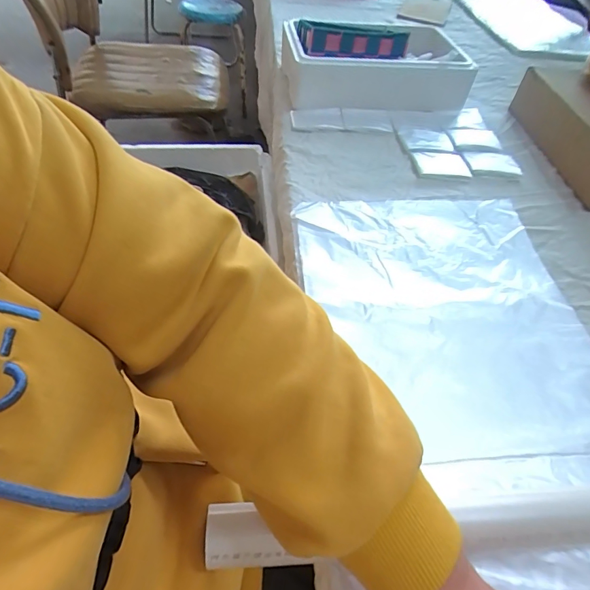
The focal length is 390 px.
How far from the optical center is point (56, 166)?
0.179m

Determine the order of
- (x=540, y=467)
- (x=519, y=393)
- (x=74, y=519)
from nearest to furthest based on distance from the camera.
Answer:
(x=74, y=519) → (x=540, y=467) → (x=519, y=393)

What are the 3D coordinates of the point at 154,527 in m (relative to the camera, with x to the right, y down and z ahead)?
(-0.096, 0.159, 0.270)

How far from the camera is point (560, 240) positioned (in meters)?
0.533

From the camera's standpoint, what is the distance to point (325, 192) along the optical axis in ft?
1.888

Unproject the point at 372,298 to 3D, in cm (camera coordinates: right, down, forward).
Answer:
(8.5, 0.4, 43.8)

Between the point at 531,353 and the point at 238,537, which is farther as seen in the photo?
the point at 531,353

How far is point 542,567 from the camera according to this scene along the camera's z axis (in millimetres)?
290

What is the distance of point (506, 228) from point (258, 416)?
451mm

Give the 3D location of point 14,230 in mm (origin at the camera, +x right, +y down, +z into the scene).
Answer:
(-120, -28, 169)

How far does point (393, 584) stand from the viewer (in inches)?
7.94

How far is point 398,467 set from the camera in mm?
208

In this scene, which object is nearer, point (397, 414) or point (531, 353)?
point (397, 414)

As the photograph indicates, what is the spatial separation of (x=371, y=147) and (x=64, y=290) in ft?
1.832

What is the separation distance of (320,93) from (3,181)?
0.723 m

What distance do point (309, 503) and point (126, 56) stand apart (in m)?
1.398

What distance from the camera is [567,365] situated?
0.402 metres

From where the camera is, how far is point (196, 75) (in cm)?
115.8

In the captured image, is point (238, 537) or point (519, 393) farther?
point (519, 393)

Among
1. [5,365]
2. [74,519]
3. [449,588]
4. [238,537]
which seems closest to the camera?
[5,365]

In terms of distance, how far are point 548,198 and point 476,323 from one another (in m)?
0.297

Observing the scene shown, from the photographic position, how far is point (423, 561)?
0.659 feet

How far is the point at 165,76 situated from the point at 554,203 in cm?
106.1
